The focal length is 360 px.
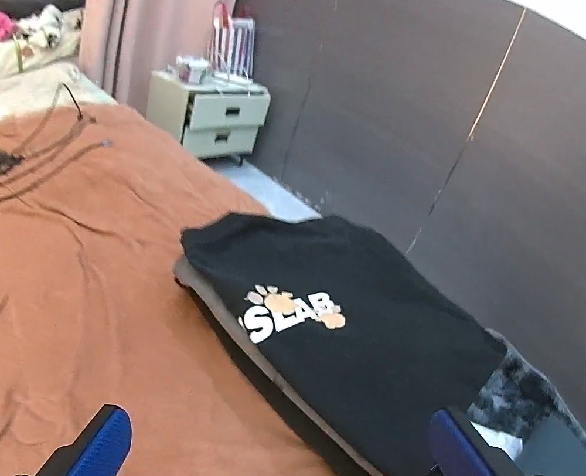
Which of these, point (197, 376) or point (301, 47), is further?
point (301, 47)

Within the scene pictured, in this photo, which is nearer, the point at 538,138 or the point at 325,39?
the point at 538,138

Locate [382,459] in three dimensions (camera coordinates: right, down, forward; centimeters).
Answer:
(7.5, 17.6, 24.5)

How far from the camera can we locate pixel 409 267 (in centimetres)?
49.8

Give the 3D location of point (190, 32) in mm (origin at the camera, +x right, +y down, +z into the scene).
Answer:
(-468, -1012, 1490)

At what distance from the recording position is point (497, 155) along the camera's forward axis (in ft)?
3.482

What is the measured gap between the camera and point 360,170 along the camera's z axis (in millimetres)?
1438

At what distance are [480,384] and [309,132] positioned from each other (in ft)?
4.501

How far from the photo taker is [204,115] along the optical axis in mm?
1420

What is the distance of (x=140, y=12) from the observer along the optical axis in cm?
125.5

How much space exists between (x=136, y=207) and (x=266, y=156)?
128.2 cm

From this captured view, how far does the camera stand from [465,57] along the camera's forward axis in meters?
1.043

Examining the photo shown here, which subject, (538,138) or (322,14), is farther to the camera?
(322,14)

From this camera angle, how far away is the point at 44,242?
0.429 metres

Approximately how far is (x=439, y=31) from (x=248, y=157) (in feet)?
3.719

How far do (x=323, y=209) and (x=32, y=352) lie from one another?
55.08 inches

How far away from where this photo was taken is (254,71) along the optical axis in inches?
66.02

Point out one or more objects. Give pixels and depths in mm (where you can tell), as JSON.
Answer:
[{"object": "grey folded garment", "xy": [275, 370], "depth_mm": 315}, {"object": "rust-brown bedspread", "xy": [11, 318], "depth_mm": 317}, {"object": "black cable", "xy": [11, 171]}]
